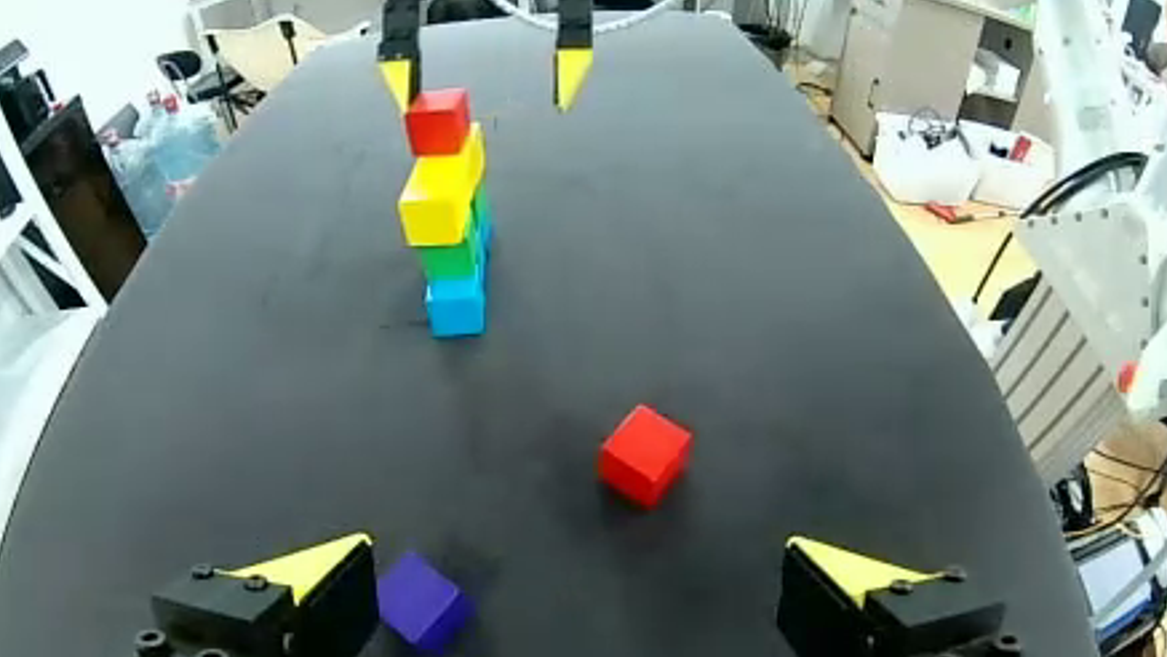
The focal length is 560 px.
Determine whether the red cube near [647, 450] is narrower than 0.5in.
no
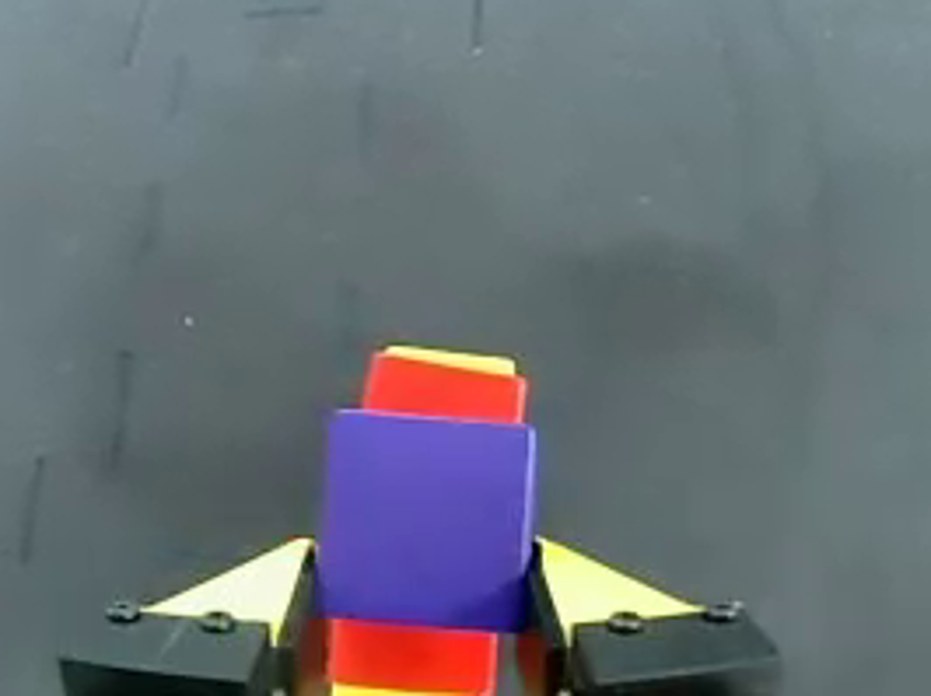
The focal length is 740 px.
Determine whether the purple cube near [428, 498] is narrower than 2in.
yes
